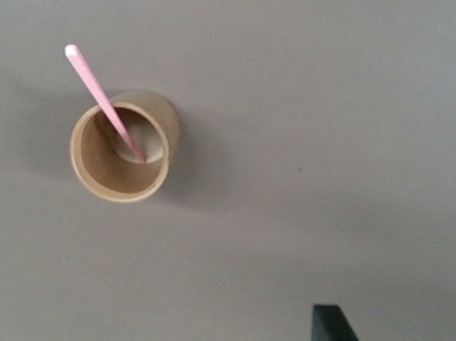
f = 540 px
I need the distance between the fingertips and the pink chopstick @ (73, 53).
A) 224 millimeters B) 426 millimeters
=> A
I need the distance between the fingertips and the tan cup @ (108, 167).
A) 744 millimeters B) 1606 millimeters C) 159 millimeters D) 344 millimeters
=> D
